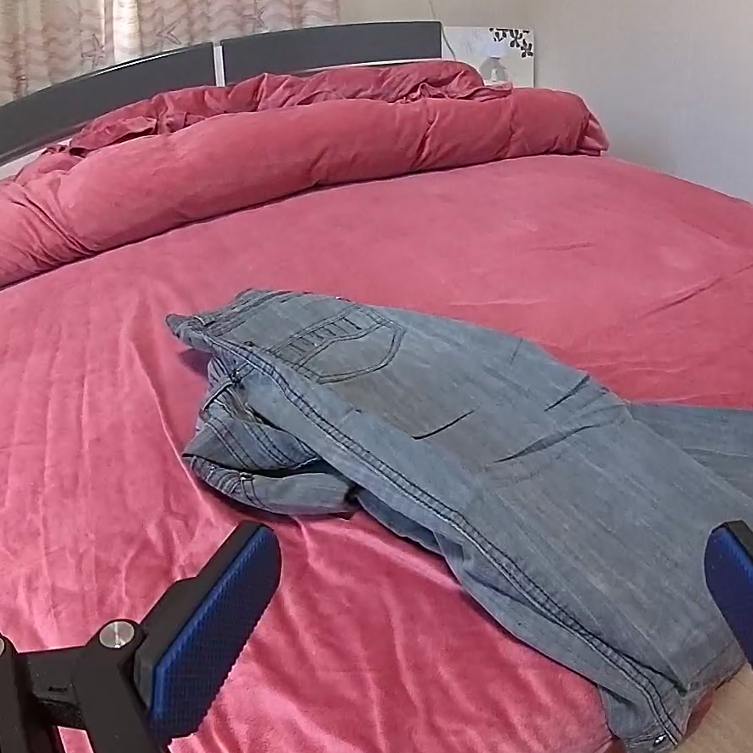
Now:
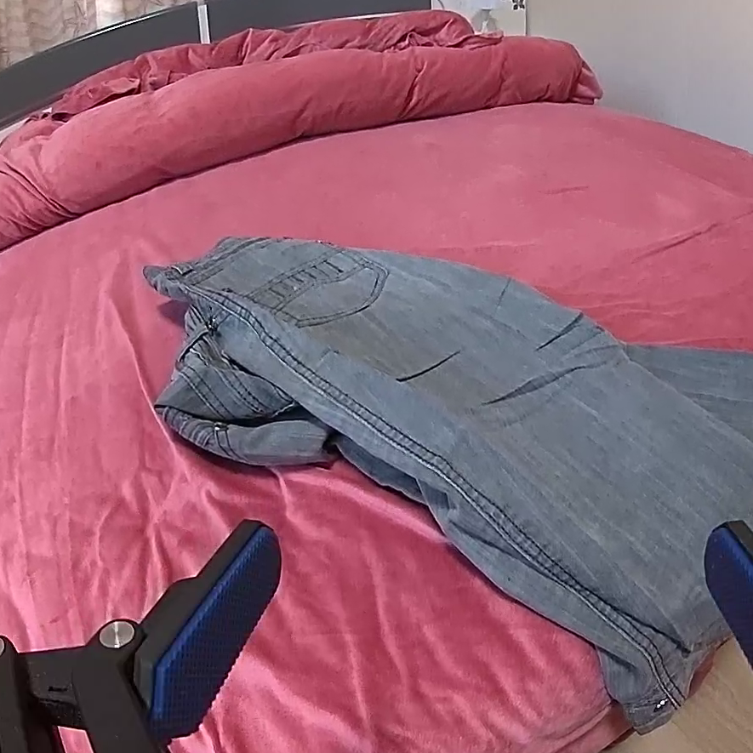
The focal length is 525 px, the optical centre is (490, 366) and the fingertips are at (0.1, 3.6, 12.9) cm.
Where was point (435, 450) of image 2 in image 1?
[452, 505]
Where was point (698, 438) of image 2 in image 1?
[697, 492]
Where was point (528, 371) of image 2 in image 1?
[539, 429]
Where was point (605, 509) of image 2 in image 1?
[609, 559]
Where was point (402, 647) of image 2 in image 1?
[418, 683]
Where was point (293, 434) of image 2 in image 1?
[316, 486]
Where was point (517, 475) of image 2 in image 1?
[528, 528]
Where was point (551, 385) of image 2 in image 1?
[560, 444]
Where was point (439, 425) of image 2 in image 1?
[455, 481]
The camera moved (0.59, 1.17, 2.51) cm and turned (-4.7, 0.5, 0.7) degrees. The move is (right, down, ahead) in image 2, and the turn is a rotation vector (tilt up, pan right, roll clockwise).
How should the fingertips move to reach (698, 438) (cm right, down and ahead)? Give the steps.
In image 1: (697, 492)
Lens distortion: too large to triangulate
Depth by eye ≈ 34.3 cm
Right of the camera ≈ 14.4 cm
Down from the camera ≈ 5.0 cm
Offset = (right, down, depth) − fingertips = (14.4, 5.0, 34.3) − (0.1, 3.6, 12.9) = (14.3, 1.4, 21.4) cm
Between the fingers? no
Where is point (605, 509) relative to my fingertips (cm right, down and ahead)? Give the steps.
In image 1: (609, 559)
Lens distortion: too large to triangulate
Depth by eye ≈ 29.9 cm
Right of the camera ≈ 6.8 cm
Down from the camera ≈ 8.5 cm
Offset = (right, down, depth) − fingertips = (6.8, 8.5, 29.9) − (0.1, 3.6, 12.9) = (6.7, 4.9, 17.0) cm
Between the fingers? no
